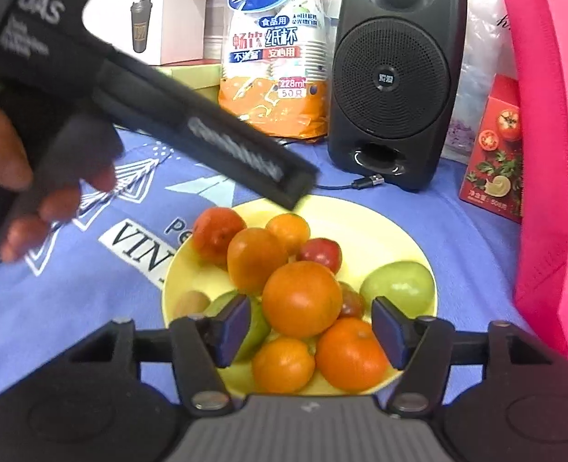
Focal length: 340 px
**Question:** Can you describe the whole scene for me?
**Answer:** A round, pale yellow dish piled with orange, red and green produce rests on a table covered in a blue cloth with white printing. Behind it are a black speaker, an orange and white package with Chinese writing, and a red box with pictures of food on it, while something bright pink hangs at the right. Black gripper jaws fill the bottom of the view, and a blurry dark object comes in from the upper left near someone's fingers.

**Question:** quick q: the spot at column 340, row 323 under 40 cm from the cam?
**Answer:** yep

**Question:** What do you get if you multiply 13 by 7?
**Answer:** 91

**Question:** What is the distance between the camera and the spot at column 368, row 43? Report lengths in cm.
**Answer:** 28.5 cm

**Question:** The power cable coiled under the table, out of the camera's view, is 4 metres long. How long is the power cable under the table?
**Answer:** 4 metres

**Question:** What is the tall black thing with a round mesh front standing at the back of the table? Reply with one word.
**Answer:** Speaker

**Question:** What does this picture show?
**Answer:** A pale yellow dish of mixed round fruits and vegetables sits on a blue cloth, with black gripper jaws in front of it and a blurry dark arm-like object reaching in from the upper left.

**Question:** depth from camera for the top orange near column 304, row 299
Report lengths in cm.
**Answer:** 17.4 cm

